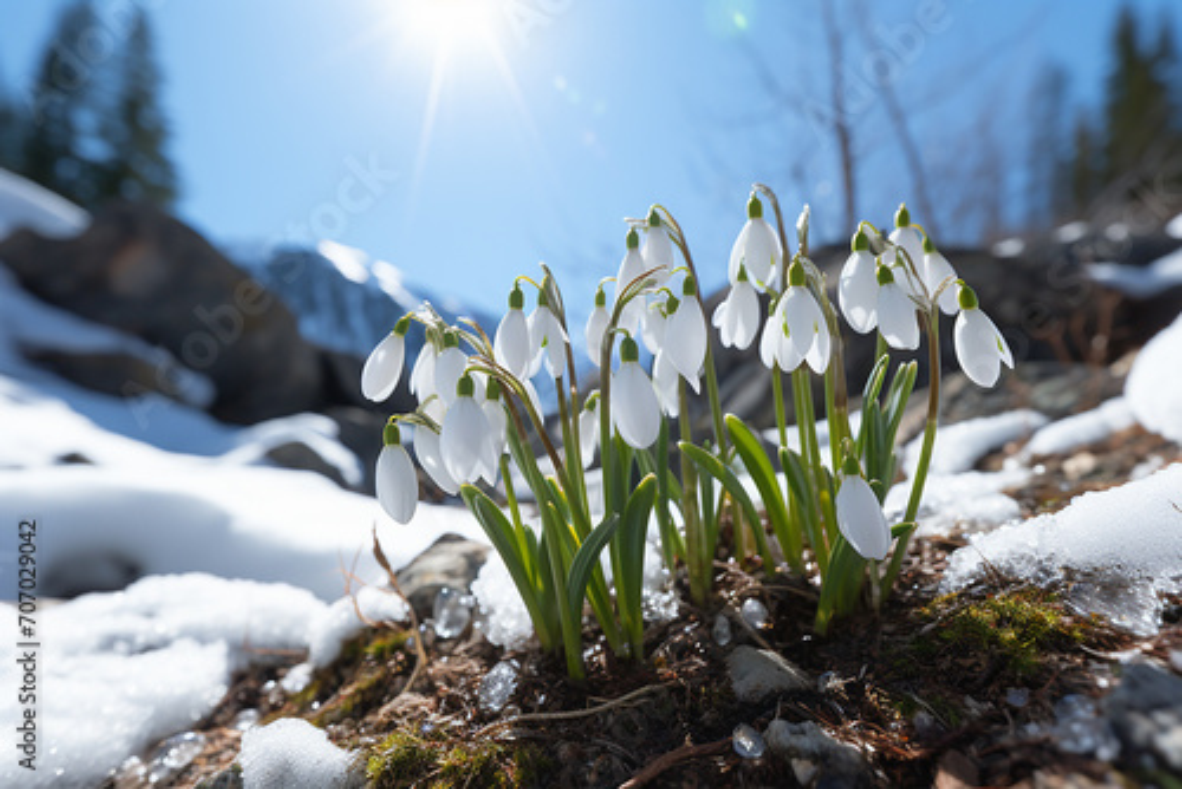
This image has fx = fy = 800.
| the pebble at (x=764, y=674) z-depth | 20.4 cm |
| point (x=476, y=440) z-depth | 18.5 cm |
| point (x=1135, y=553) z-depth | 19.7 cm |
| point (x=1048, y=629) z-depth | 18.8 cm |
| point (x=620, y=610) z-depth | 22.6 cm |
